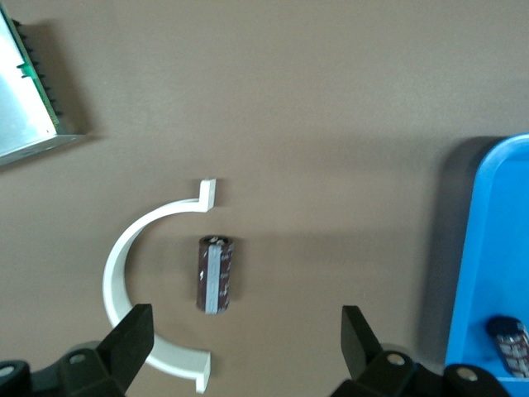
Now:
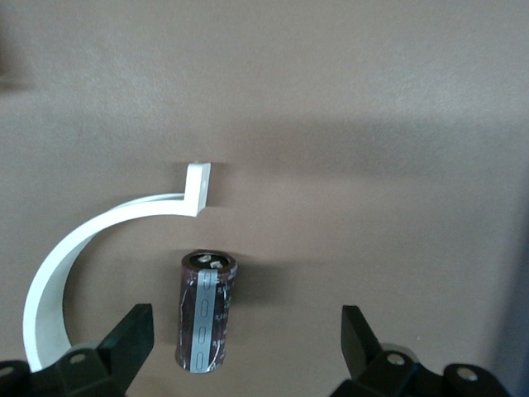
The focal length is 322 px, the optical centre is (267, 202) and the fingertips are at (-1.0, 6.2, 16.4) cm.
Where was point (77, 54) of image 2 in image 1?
[134, 116]
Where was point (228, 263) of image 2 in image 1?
[228, 241]
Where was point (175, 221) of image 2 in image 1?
[194, 215]
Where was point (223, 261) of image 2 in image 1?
[225, 240]
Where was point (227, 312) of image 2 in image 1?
[228, 272]
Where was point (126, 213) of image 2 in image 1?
[163, 212]
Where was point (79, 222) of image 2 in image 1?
[134, 219]
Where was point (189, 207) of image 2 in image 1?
[202, 206]
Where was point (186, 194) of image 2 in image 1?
[200, 199]
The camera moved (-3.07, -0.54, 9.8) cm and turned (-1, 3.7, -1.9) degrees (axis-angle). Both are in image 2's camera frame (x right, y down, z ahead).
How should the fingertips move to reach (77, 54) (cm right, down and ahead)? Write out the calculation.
Match in image 1: (134, 116)
Lens distortion: small
Without the rotation = (134, 116) rotated by (1, -3.7, 1.9) degrees = (111, 102)
Shift in y = 102 - 54 = 48 px
Pixels from centre = 102 - 202 = -100 px
Depth = (focal length * move down - pixels from centre * move ahead) / shift = (322 * (-0.54) - (-100) * 9.8) / 48 = (-173.88 - (-980)) / 48 = 806.12 / 48 = 16.8 cm
Right of the camera: about -10.1 cm
Down from the camera: about -7.8 cm
Offset = (right, down, depth) - fingertips = (-10.1, -7.8, 16.8) - (-1.0, 6.2, 16.4) = (-9.1, -14.0, 0.4) cm
If I closed now, would that point be between the fingertips? no
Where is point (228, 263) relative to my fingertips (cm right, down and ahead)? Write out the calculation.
Match in image 1: (228, 241)
Lens distortion: small
Without the rotation = (228, 241) rotated by (1, -3.7, 1.9) degrees = (206, 234)
Shift in y = 234 - 263 = -29 px
Pixels from centre = 234 - 202 = 32 px
Depth = (focal length * move down - pixels from centre * move ahead) / shift = (322 * (-0.54) - 32 * 9.8) / (-29) = (-173.88 - 313.6) / (-29) = -487.48 / (-29) = 16.8 cm
Right of the camera = (x - centre x) * depth / focal length = (228 - 267) * 16.8 / 322 = -2.0 cm
Down from the camera = (y - centre y) * depth / focal length = (263 - 202) * 16.8 / 322 = 3.2 cm
Offset = (right, down, depth) - fingertips = (-2.0, 3.2, 16.8) - (-1.0, 6.2, 16.4) = (-1.0, -3.0, 0.4) cm
If I closed now, would that point be between the fingertips? no
